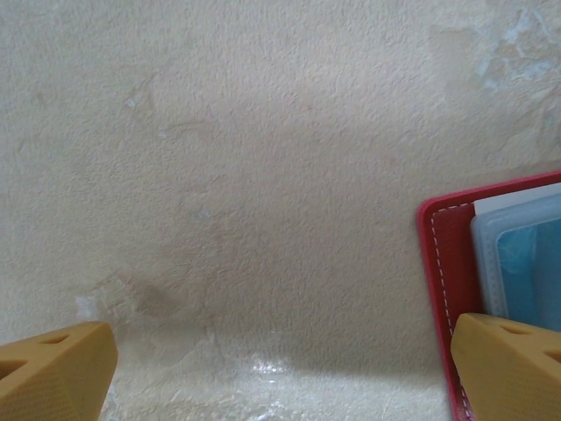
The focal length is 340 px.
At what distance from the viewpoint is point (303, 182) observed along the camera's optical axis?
0.307ft

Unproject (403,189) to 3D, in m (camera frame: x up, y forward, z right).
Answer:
(0.005, 0.093, 0.034)

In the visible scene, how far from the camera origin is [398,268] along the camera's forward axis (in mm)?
96

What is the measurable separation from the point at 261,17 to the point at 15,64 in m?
0.069

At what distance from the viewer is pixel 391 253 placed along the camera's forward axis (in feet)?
0.312

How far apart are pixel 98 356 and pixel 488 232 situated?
0.338ft

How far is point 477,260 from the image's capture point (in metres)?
0.087

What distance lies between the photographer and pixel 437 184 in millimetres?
92

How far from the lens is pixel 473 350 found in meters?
0.084

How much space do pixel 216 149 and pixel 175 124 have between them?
1.3cm

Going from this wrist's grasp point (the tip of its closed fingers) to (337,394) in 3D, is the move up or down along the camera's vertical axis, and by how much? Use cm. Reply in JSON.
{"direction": "down", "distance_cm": 2.1}

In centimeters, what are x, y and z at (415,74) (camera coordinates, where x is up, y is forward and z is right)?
(3.5, 8.9, 3.6)

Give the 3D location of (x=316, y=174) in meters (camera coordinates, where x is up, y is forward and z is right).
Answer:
(0.009, 0.093, 0.011)

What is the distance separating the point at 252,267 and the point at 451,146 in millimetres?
63

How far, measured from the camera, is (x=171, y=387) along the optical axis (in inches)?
4.06

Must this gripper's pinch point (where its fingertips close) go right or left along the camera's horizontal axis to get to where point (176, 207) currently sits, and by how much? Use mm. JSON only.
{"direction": "left", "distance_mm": 29}

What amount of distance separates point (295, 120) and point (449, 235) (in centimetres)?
5.1

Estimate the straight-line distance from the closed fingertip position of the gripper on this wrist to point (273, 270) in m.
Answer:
0.017

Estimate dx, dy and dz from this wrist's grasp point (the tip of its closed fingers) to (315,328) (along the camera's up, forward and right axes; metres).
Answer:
(-0.001, 0.005, 0.010)

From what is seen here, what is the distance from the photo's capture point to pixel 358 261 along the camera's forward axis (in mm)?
96

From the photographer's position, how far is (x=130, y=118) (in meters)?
0.093

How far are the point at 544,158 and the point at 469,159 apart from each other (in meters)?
0.020
